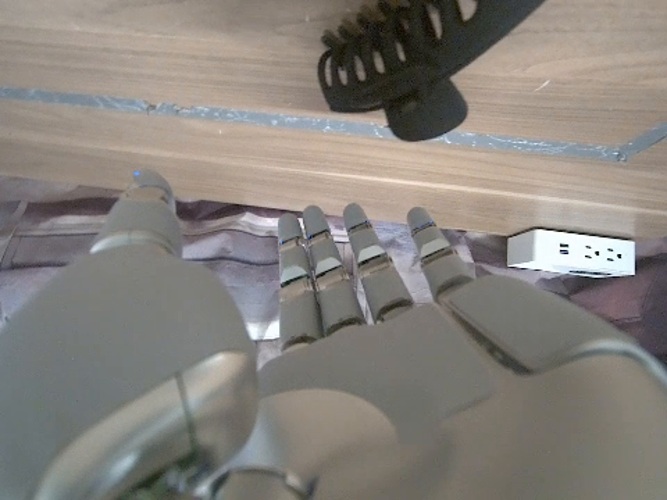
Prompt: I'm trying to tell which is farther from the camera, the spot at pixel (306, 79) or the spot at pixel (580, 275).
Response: the spot at pixel (580, 275)

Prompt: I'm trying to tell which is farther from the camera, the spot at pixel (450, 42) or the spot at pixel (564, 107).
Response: the spot at pixel (564, 107)

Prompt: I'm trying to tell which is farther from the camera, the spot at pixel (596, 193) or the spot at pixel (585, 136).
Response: the spot at pixel (596, 193)

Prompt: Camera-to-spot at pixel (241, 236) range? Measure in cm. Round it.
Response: 52 cm

